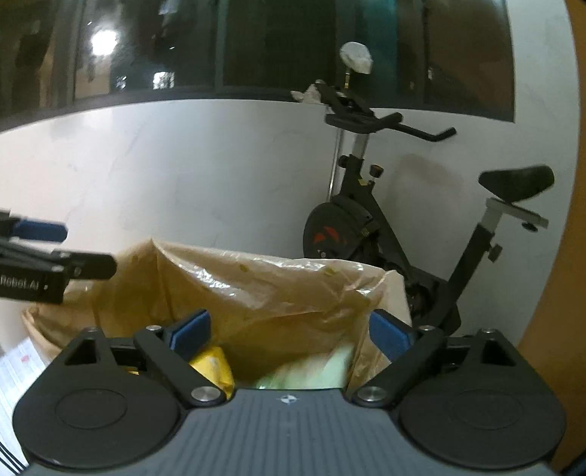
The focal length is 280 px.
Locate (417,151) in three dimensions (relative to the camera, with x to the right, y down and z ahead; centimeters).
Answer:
(54.8, -38.4, 112.8)

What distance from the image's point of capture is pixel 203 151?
1153 millimetres

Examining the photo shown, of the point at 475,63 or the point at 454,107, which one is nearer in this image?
the point at 475,63

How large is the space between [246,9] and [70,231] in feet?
4.467

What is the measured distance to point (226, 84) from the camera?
3.966ft

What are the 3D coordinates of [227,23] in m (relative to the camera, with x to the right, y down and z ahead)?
(-0.321, -1.084, 1.101)

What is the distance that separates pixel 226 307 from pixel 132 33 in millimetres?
1342

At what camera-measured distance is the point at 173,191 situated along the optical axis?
1.117 m

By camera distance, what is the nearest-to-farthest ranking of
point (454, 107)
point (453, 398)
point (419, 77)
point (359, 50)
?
1. point (453, 398)
2. point (454, 107)
3. point (419, 77)
4. point (359, 50)

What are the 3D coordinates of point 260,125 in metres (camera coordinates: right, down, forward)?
(-0.151, -0.539, 1.278)

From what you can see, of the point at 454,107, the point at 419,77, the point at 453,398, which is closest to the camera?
the point at 453,398

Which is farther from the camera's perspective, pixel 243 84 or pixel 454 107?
pixel 243 84

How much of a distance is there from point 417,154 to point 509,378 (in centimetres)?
125.5

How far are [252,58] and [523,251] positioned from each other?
1.486m

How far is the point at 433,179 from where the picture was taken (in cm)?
108.2

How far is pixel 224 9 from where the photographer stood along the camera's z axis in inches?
41.78

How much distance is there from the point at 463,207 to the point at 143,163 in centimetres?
129.6

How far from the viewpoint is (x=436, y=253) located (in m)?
1.121

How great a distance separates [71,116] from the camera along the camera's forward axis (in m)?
0.776

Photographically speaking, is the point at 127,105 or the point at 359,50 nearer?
the point at 127,105

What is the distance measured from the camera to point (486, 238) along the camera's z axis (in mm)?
700

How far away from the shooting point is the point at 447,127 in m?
0.972

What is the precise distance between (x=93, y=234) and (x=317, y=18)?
5.395 ft
